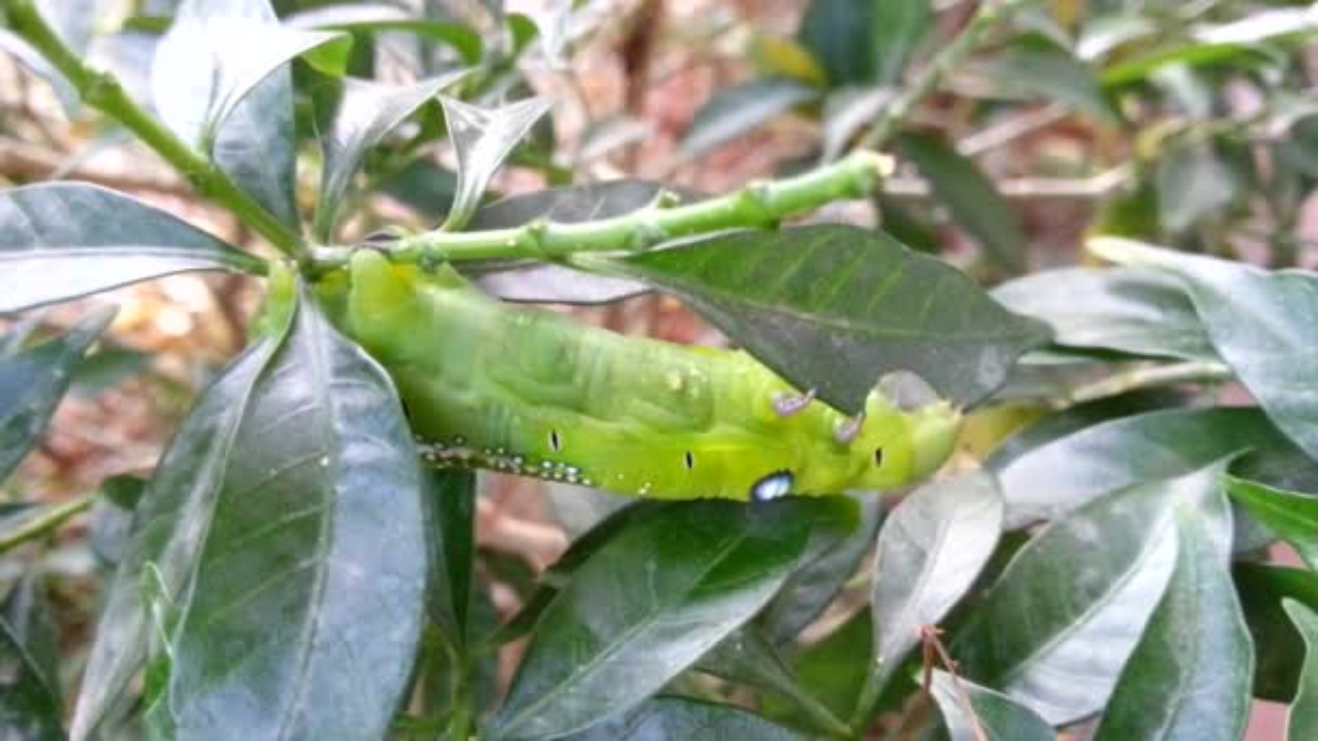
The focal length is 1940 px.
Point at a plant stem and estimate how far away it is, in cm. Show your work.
Pixel: (642, 222)
Endpoints: (317, 265), (889, 170)
Apparent span = √((889 - 317)² + (265 - 170)²) = 580 px
Physical span ≈ 6.3 cm
Distance = focal length × physical span / apparent span = 1940 × 6.3 / 580 = 21.1 cm
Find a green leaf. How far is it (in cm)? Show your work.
Pixel: (844, 308)
Endpoints: (601, 261), (1039, 343)
Apparent span = √((1039 - 601)² + (343 - 261)²) = 446 px
Physical span ≈ 5.4 cm
Distance = focal length × physical span / apparent span = 1940 × 5.4 / 446 = 23.5 cm
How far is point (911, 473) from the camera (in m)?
0.27
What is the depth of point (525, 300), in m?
0.25
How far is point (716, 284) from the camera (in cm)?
22.8
